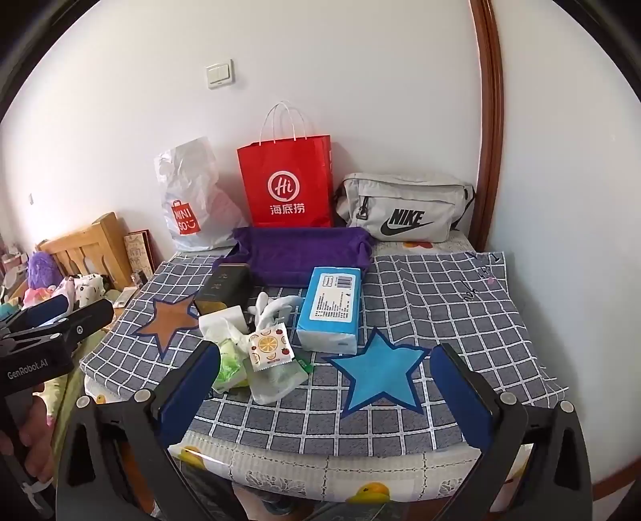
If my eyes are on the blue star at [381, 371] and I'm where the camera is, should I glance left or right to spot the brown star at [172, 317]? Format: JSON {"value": "left"}
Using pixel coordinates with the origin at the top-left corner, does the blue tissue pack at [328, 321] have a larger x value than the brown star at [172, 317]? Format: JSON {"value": "yes"}
